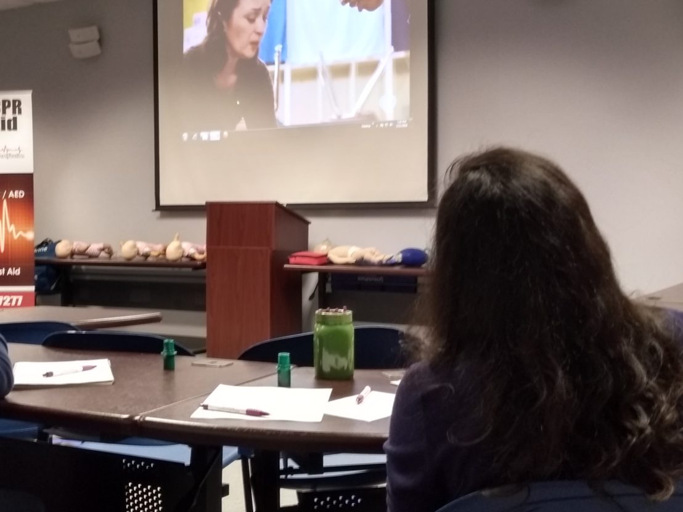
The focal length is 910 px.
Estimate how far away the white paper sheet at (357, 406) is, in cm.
161.3
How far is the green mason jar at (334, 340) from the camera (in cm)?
193.1
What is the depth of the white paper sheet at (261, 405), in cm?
166.0
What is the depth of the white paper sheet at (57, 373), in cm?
199.5
